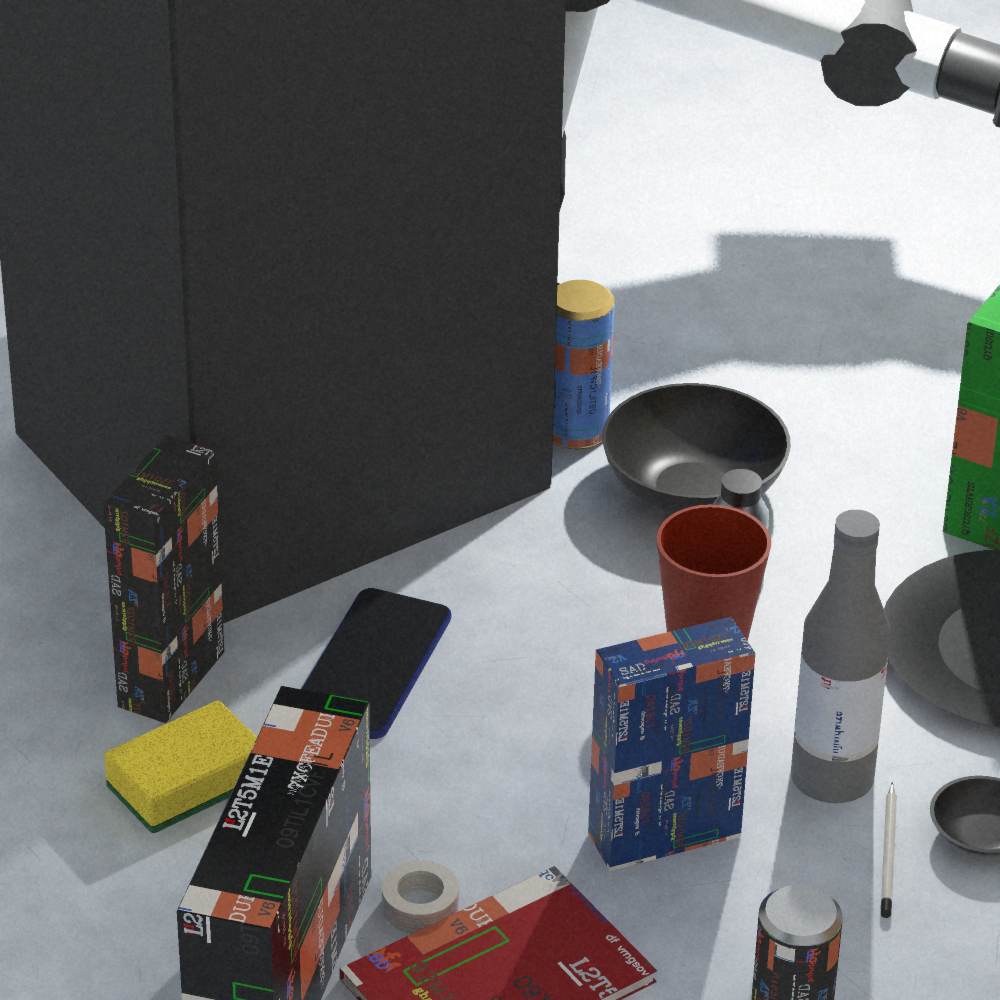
Query: Along the viewing direction, how far away is the box located at (670, 742) in metres?
Result: 2.38 meters
Query: Can you tell if the cup located at (711, 565) is more than 2 meters away from the camera?
Result: yes
Query: The phone located at (380, 653) vs point (703, 39): is the first one nearer the camera?
Result: yes
Query: How far is point (834, 639) from me, looking through this camera in metres?
Result: 2.41 meters
